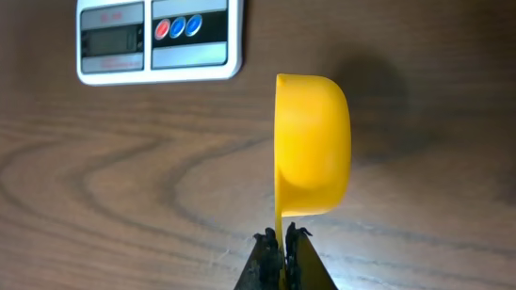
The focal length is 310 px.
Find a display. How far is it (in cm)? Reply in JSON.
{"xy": [110, 40], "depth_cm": 25.1}
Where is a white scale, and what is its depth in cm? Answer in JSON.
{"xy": [158, 27], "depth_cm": 23.6}
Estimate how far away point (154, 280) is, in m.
0.24
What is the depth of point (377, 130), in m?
0.20
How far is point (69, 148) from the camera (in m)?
0.28
